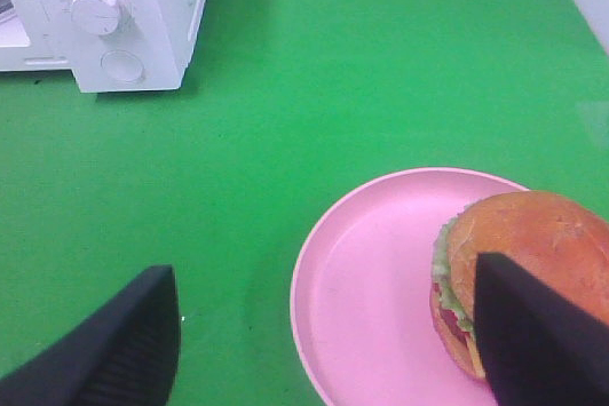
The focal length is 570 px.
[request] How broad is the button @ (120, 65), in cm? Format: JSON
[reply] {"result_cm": 3.5}
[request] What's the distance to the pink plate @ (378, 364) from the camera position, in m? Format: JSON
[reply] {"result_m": 0.363}
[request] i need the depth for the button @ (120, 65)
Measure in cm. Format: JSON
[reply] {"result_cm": 50.3}
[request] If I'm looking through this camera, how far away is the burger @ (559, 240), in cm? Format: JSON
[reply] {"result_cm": 29.7}
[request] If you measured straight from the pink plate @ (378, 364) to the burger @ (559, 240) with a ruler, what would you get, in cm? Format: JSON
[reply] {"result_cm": 14.0}
